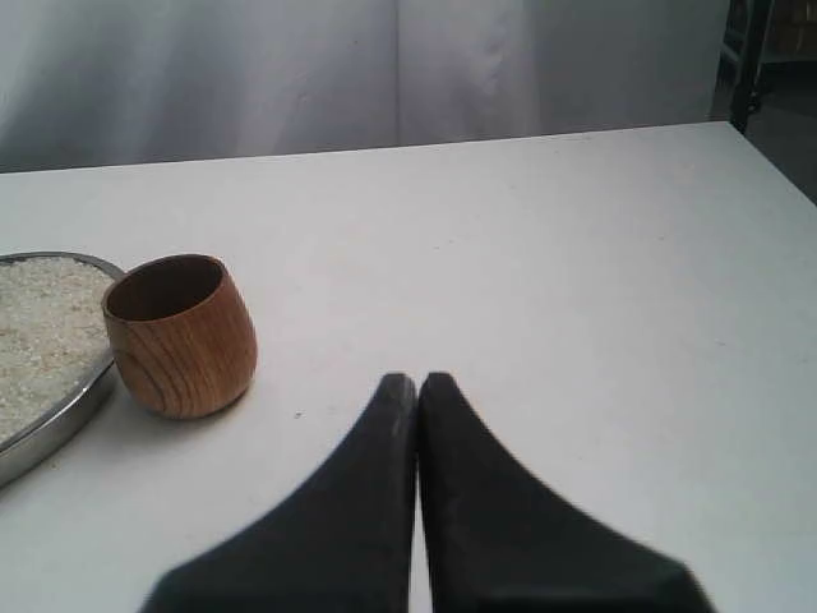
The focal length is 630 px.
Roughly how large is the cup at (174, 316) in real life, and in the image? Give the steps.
True span ≈ 9.7 cm
Edge pixels: (156, 259), (208, 416)
Span in the image = √((208 - 156)² + (416 - 259)²) = 165 px
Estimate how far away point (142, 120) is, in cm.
89.2
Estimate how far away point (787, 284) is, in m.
0.44
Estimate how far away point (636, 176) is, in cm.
59.2
